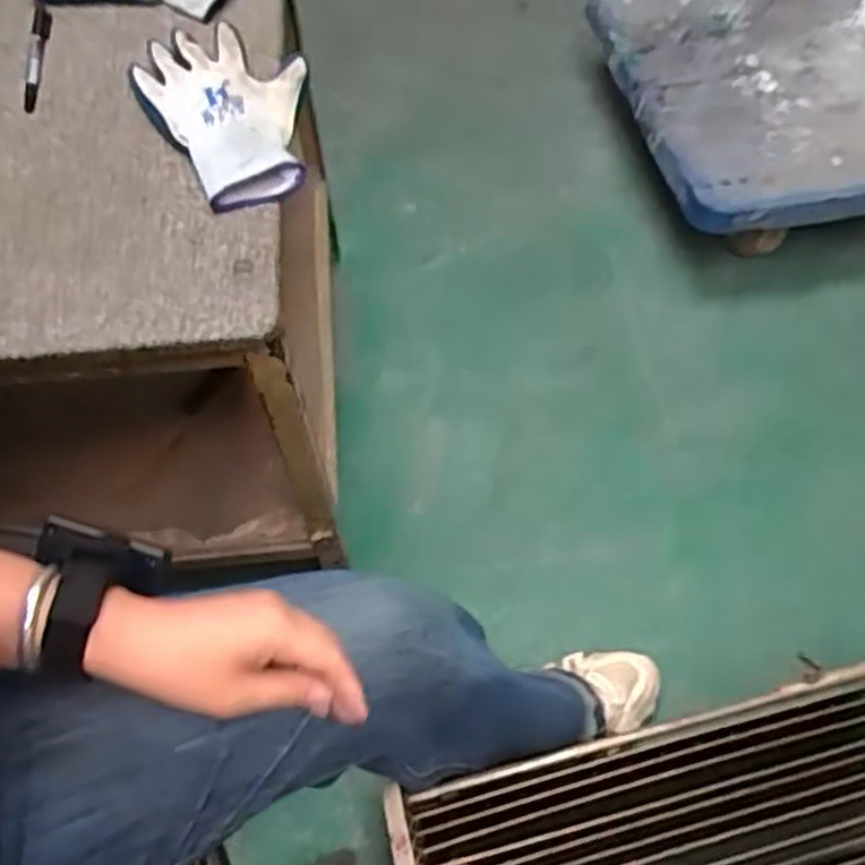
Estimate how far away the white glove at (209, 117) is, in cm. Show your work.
Edges: (219, 22), (218, 213)
Physical size: about 15.9 cm
Apparent size = sqrt((219 - 218)^2 + (213 - 22)^2) = 191 px
Focal length: about 830 px
Depth = focal length * physical size / apparent size = 830 * 15.9 / 191 = 69.1 cm
